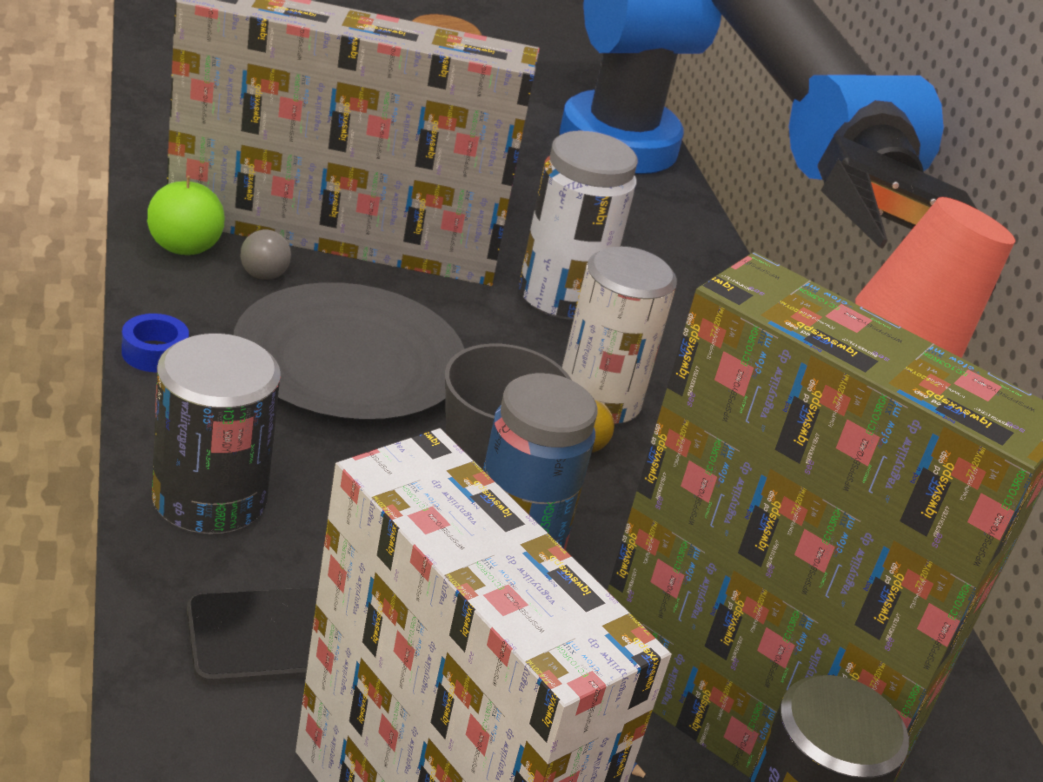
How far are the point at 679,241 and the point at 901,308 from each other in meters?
0.365

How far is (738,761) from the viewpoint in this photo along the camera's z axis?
2.840 ft

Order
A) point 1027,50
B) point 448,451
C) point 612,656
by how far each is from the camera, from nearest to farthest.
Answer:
point 612,656, point 448,451, point 1027,50

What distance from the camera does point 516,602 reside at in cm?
64.6

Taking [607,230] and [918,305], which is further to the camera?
[607,230]

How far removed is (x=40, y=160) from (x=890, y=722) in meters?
2.106

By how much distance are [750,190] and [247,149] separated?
78.7 centimetres

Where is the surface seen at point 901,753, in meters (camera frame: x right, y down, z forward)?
(0.189, 0.180, 0.738)

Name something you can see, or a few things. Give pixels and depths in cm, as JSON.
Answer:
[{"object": "can", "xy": [214, 433], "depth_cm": 89.5}, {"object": "ball", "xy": [265, 255], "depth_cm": 116.8}]

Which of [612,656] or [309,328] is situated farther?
[309,328]

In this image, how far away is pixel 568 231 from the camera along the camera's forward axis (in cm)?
117.5

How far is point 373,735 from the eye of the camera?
0.743m

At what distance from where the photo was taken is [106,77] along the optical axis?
2.804m

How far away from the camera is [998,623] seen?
128.1cm

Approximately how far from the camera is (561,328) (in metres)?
1.216

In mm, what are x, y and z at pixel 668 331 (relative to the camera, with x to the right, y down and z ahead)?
(123, -50, 1242)

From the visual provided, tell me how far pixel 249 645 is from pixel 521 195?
0.634 meters

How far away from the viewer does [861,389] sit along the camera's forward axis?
718 mm
